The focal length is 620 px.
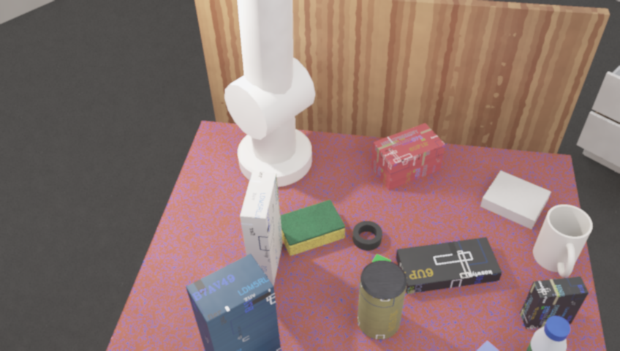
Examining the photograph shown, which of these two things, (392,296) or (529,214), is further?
(529,214)

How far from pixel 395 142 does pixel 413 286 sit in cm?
28.5

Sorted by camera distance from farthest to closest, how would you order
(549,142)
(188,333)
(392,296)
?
(549,142)
(188,333)
(392,296)

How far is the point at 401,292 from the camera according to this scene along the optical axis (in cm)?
86.0

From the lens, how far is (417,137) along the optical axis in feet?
3.76

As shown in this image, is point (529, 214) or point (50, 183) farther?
point (50, 183)

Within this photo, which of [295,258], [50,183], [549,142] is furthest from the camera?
[50,183]

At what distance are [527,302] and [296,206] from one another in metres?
0.43

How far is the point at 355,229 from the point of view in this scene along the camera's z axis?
106.4 centimetres

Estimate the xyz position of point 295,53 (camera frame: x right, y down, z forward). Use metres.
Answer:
(-0.031, -0.250, 1.260)

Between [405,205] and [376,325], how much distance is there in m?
0.28

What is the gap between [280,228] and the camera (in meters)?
1.03

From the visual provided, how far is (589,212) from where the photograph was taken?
2195mm

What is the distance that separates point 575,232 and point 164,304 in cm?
68.3

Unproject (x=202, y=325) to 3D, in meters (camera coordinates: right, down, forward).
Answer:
(-0.143, 0.201, 0.824)

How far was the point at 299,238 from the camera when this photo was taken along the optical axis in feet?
3.40

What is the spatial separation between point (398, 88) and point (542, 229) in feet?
1.43

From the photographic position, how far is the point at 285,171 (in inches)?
44.90

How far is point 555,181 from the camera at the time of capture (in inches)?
45.54

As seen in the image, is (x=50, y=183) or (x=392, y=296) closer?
(x=392, y=296)

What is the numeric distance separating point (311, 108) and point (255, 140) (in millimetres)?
267

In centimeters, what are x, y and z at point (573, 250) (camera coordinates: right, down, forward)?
(40.6, 11.6, 95.1)

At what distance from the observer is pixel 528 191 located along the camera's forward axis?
110.9 cm
